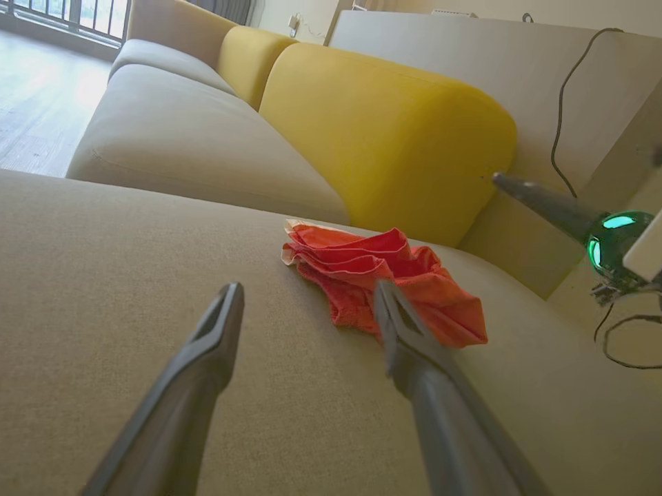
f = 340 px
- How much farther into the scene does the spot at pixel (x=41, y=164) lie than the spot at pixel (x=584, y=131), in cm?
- 30.8 cm, approximately.
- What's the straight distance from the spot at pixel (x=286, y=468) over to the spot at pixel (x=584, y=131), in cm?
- Best guess: 85.1 cm.
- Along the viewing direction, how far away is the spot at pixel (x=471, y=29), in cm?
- I'd say 99.9 cm.
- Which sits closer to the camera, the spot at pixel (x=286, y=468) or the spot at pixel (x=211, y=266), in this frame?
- It looks like the spot at pixel (x=286, y=468) is nearer.
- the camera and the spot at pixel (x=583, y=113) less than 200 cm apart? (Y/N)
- Y.
